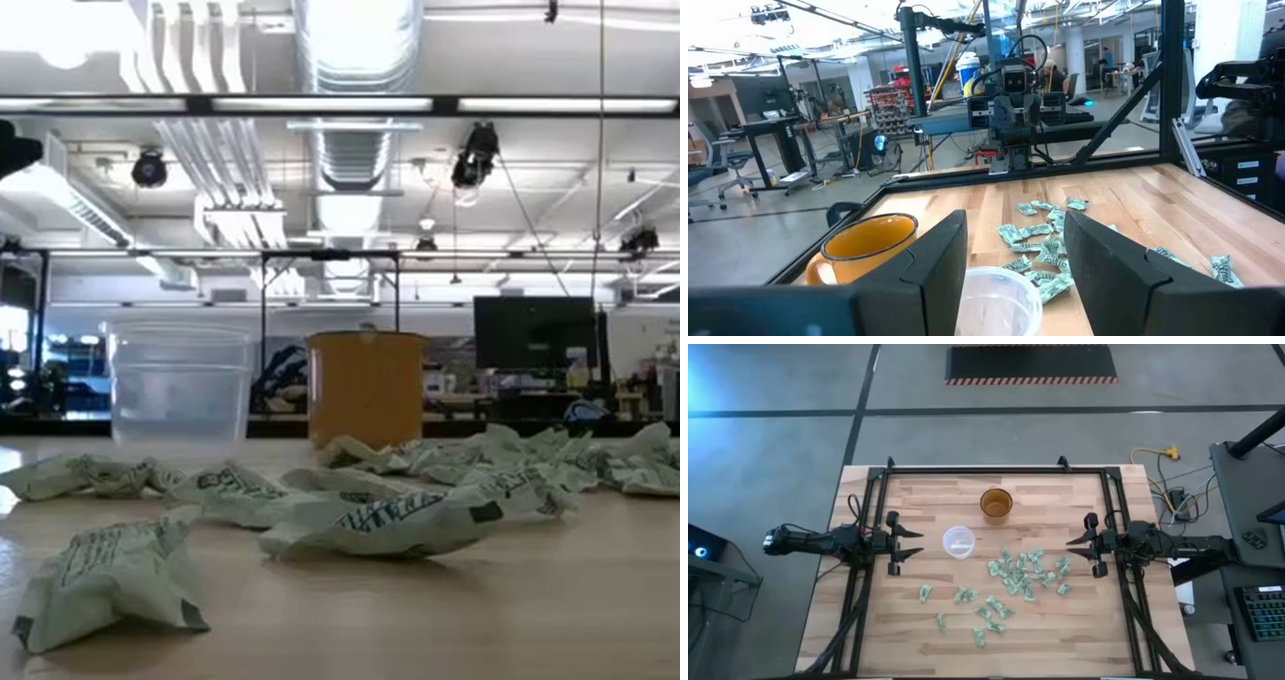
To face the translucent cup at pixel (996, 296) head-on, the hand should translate 0 in to the left and 6 in down.
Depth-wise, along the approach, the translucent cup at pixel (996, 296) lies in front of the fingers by 5 in.
